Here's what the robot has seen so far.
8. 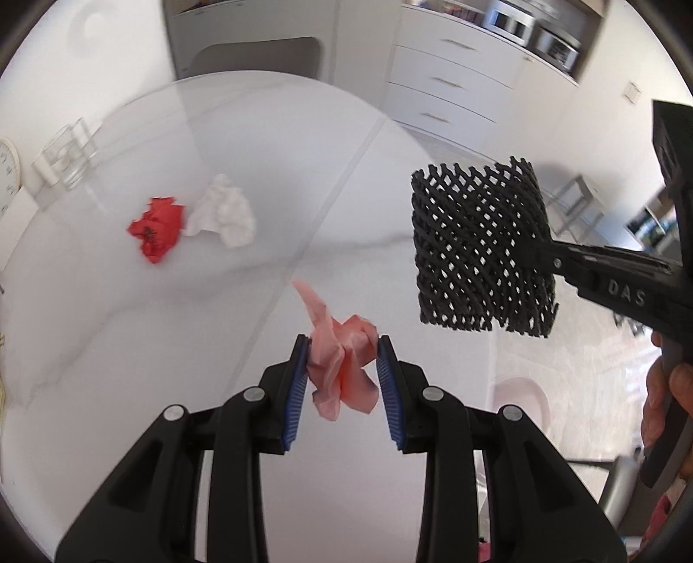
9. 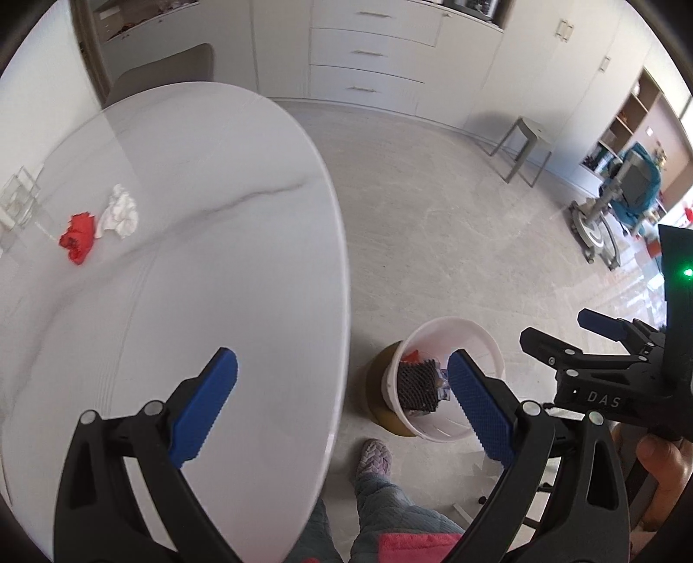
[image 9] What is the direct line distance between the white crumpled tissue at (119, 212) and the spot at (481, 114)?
It comes to 212 cm.
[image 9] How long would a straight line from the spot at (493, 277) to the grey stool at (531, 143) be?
roughly 96 cm
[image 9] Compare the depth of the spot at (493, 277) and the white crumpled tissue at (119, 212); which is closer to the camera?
The white crumpled tissue at (119, 212) is nearer.
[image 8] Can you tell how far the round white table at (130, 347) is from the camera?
It's about 21 cm away.
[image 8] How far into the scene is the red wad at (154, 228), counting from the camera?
It's 24 cm away.
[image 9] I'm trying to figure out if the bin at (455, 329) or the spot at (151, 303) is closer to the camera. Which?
The spot at (151, 303), I think.
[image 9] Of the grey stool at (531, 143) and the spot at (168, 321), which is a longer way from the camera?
My answer is the grey stool at (531, 143).
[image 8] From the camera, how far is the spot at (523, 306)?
14 cm, roughly.
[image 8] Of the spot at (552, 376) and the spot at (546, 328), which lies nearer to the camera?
It's the spot at (546, 328).
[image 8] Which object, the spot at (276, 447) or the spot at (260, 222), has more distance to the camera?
the spot at (260, 222)
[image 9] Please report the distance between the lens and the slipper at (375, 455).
That's 78 cm.
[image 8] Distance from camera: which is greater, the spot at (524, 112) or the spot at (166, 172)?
The spot at (524, 112), it's more distant.
